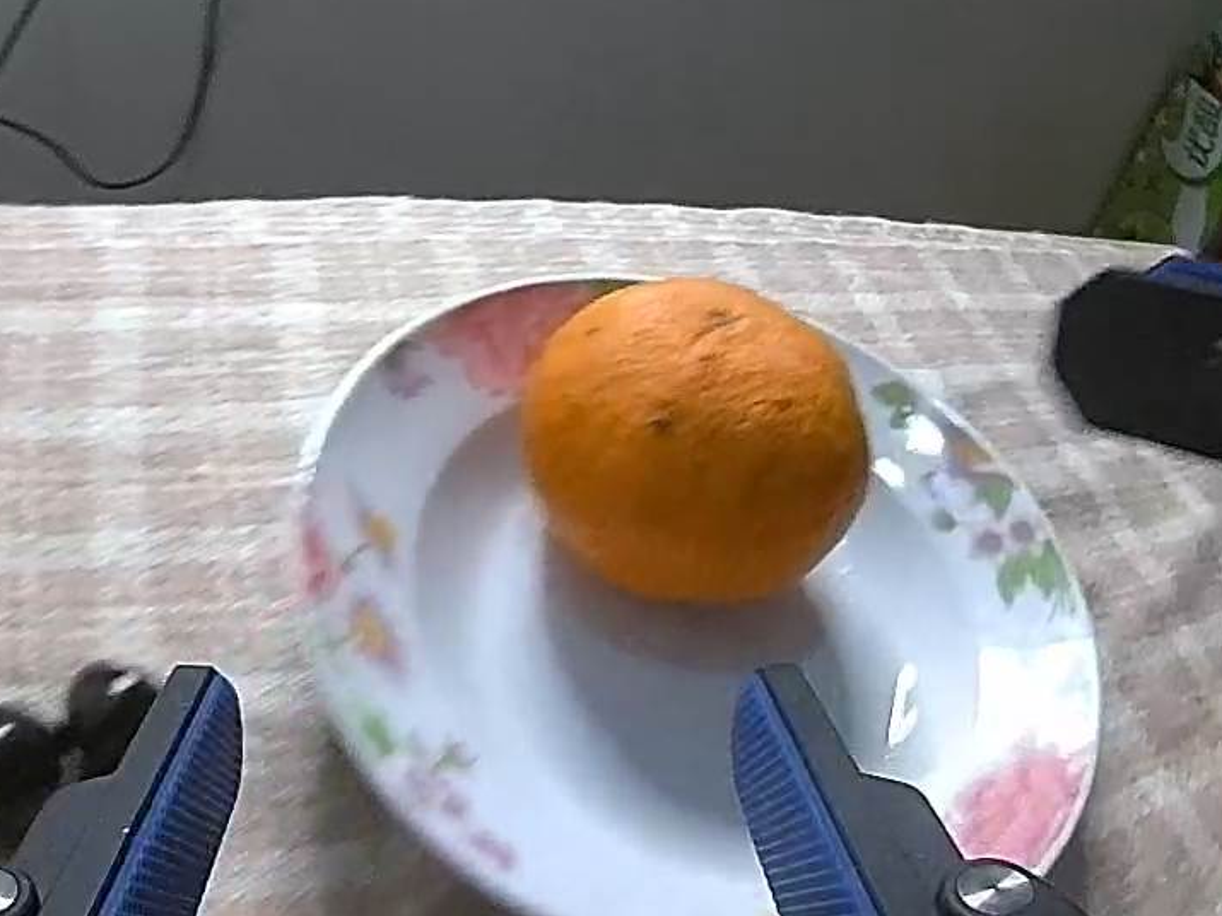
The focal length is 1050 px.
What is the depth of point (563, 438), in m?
0.211
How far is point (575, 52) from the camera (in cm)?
62.7
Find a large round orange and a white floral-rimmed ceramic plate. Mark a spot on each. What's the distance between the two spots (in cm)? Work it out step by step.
Large round orange: at (693, 424), depth ~ 19.6 cm
White floral-rimmed ceramic plate: at (540, 725), depth ~ 20.2 cm
Difference across the image ~ 6.6 cm
Depth difference = 20.2 - 19.6 = 0.6 cm
Straight-line distance = sqrt(difference across the image**2 + depth difference**2) = sqrt(6.6**2 + 0.6**2) = 6.6 cm
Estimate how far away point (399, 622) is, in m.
0.196
